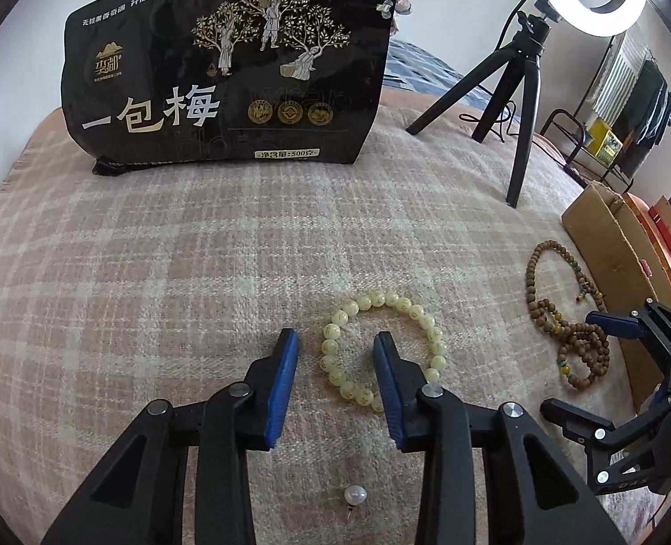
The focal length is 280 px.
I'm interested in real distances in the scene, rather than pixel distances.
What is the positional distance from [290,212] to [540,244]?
212mm

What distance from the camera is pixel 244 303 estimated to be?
0.124 m

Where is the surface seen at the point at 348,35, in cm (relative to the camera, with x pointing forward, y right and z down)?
(12.2, 0.8, -14.5)

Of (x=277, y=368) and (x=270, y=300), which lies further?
(x=270, y=300)

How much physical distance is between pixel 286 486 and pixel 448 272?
0.143m

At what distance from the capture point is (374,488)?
0.289ft

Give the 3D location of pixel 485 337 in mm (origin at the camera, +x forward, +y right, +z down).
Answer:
(137, 85, 37)

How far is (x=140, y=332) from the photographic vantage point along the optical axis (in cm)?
10.4

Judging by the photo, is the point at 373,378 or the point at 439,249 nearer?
the point at 373,378

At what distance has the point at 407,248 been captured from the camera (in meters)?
0.162

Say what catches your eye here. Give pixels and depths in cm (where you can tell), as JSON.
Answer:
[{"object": "plaid blanket", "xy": [154, 264], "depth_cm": 12.4}, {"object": "black snack bag", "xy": [225, 76], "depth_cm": 13.0}, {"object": "black tripod", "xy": [527, 109], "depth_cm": 17.8}, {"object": "pale cream bead bracelet", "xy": [331, 347]}, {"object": "pearl earring", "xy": [355, 496], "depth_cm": 8.3}]

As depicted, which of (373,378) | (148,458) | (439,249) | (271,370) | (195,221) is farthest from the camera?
(439,249)

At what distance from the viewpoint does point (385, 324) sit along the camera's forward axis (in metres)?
0.132

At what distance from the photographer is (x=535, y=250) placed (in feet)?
0.622

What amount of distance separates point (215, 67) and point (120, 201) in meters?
0.110

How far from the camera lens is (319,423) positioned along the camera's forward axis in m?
0.101

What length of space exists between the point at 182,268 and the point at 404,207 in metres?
0.145

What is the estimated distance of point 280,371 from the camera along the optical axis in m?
0.086
